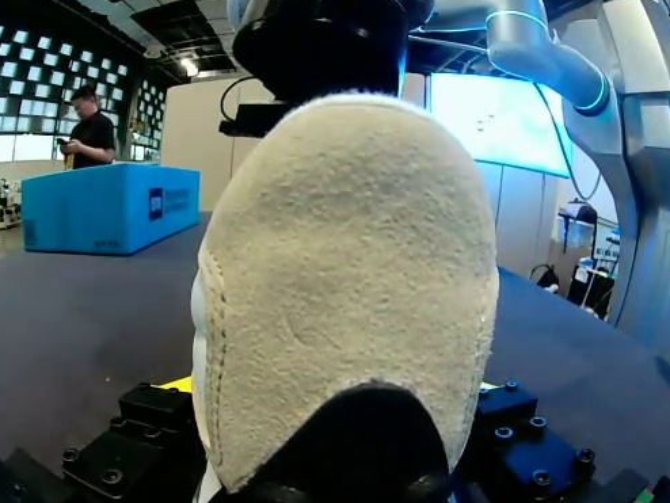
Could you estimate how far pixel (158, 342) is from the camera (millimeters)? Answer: Around 165 mm.
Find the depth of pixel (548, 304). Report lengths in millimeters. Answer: Around 299 mm.
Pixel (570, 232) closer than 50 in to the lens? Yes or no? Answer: No.
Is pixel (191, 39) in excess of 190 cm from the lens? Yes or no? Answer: Yes.
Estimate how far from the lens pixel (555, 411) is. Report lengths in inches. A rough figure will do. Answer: Around 5 in.
